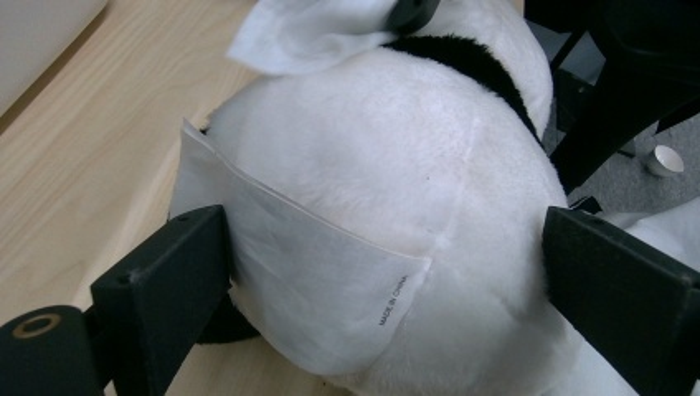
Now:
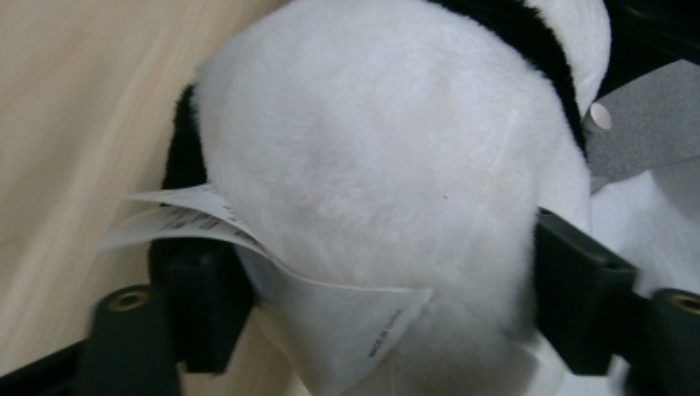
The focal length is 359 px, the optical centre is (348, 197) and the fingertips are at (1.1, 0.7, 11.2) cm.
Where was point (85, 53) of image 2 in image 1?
[143, 126]
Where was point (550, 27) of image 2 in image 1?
[497, 59]
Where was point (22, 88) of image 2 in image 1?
[99, 154]
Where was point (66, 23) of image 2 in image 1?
[134, 107]
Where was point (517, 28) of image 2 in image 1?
[470, 62]
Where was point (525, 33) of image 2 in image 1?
[477, 66]
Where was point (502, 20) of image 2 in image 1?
[457, 58]
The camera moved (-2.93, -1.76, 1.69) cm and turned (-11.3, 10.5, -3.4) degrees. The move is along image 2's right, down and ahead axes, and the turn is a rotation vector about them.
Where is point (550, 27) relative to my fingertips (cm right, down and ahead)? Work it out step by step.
Same point in image 1: (497, 59)
Lens distortion: small
With the camera's turn undone = (497, 59) rotated by (11.3, -10.5, 3.4) degrees = (445, -10)
Disparity in x = 445 - 550 = -105 px
Pixels from centre = 445 - 348 = 97 px
Depth = (focal length * move right - pixels from centre * move ahead) / disparity = (359 * (-2.93) - 97 * 1.69) / (-105) = (-1051.87 - 163.93) / (-105) = -1215.8 / (-105) = 11.6 cm
Right of the camera = (x - centre x) * depth / focal length = (550 - 348) * 11.6 / 359 = 6.5 cm
Down from the camera = (y - centre y) * depth / focal length = (27 - 197) * 11.6 / 359 = -5.5 cm
From the fingertips = (right, down, depth) - fingertips = (6.5, -5.5, 11.6) - (1.1, 0.7, 11.2) = (5.4, -6.2, 0.4) cm
If I closed now, would that point be between the fingertips? no
